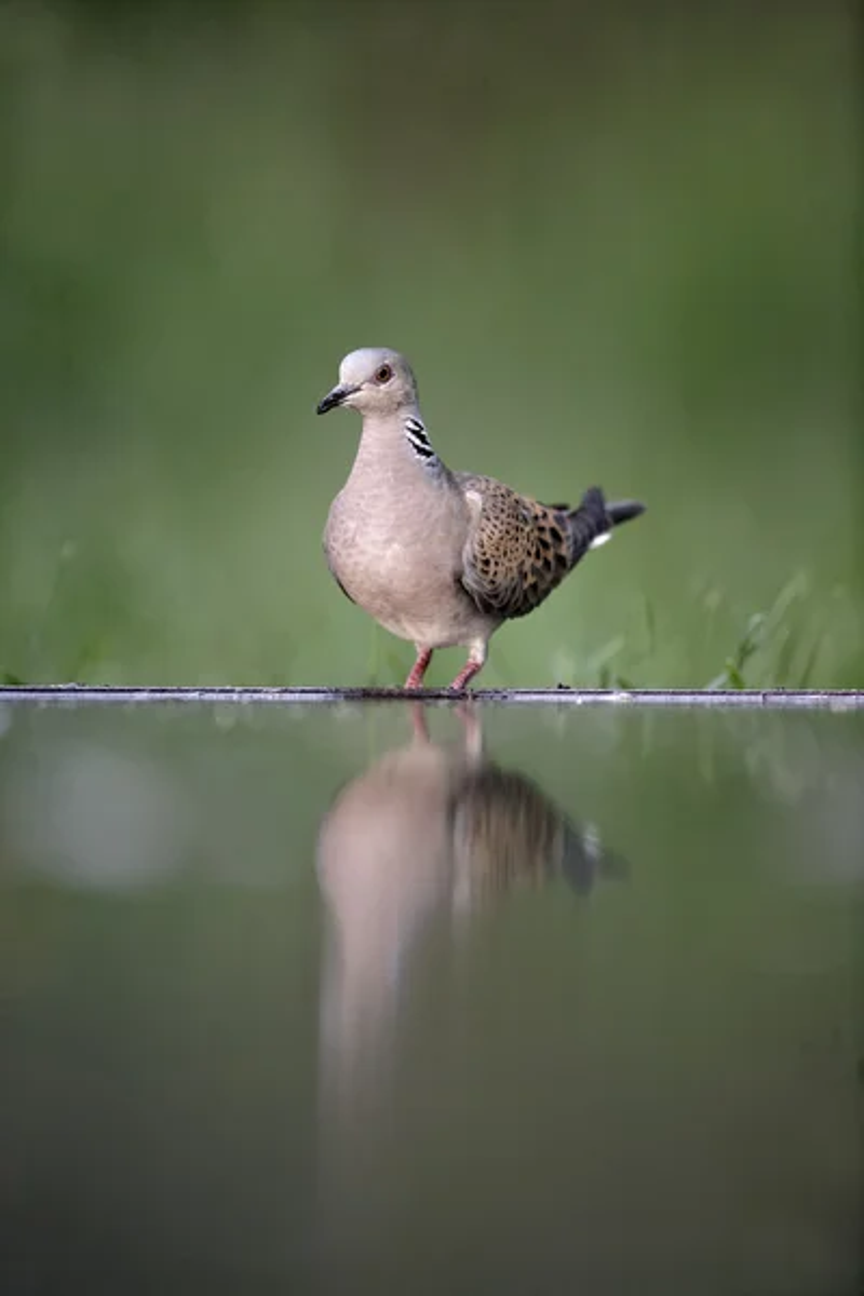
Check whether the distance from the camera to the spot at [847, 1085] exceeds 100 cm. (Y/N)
N
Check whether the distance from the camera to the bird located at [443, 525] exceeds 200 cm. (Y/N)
N
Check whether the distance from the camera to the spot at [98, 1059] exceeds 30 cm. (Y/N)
Y
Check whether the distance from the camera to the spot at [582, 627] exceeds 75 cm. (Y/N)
Y
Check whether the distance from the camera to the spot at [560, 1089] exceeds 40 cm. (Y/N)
Y
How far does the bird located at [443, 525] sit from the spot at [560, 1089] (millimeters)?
716
